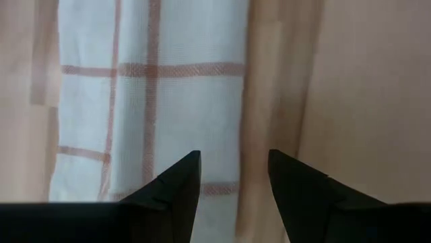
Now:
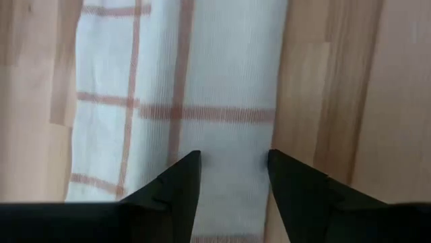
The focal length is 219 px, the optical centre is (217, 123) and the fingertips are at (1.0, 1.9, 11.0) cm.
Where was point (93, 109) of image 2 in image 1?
[78, 81]
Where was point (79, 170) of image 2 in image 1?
[67, 142]
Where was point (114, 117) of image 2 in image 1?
[99, 88]
